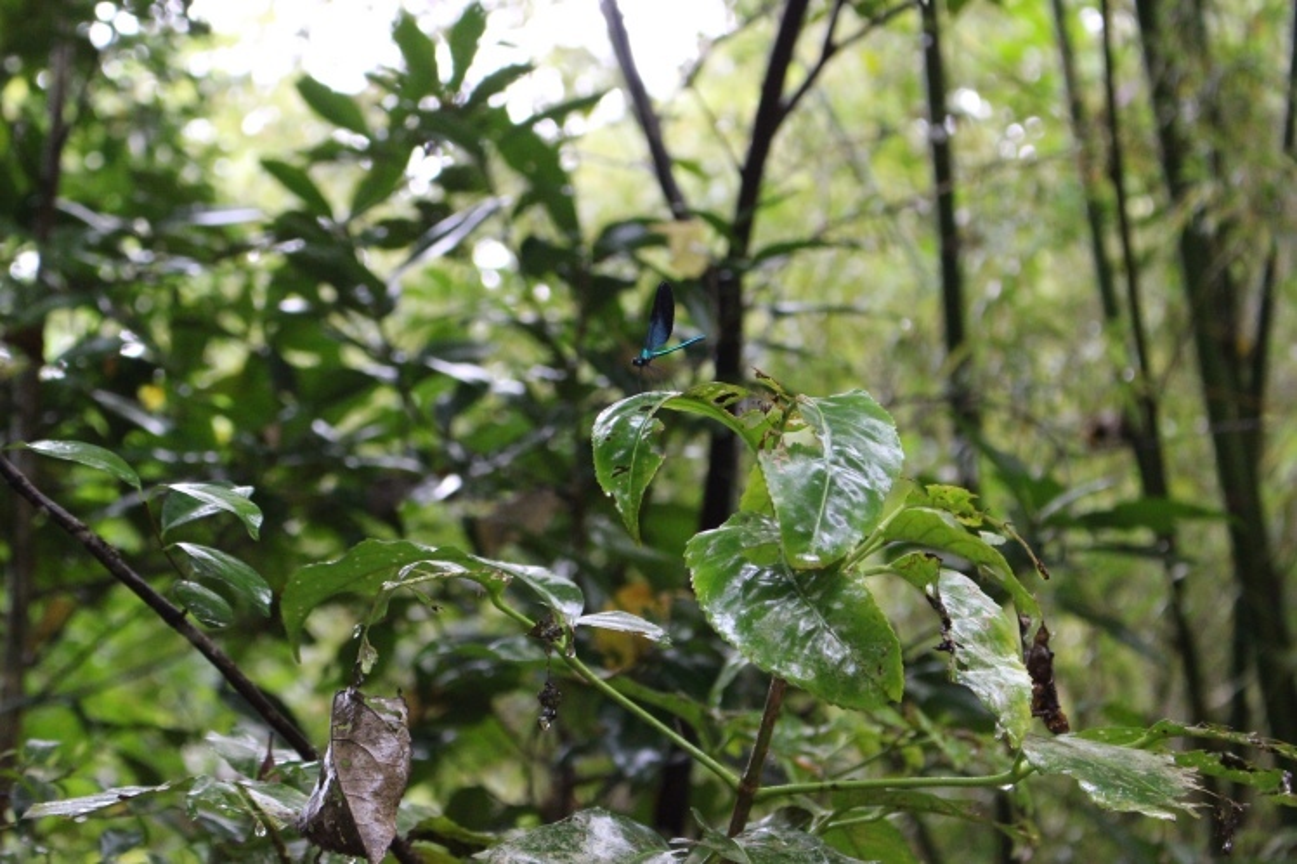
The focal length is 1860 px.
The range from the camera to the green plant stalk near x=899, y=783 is 93.1cm.
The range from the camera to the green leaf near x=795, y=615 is 89.5cm.
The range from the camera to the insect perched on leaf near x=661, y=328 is 100.1cm.
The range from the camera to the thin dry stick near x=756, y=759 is 95.8cm.
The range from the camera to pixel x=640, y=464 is 89.2cm.
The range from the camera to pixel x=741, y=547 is 91.1cm.
